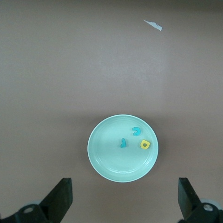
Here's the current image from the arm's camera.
Q: If the end effector travels 20 centimeters straight along where it's pointed, does it stop short of the green plate at 103,162?
Options: No | Yes
A: Yes
Q: With respect to the gripper, is the green plate at 103,162 located on the left or on the right?
Options: left | right
A: left
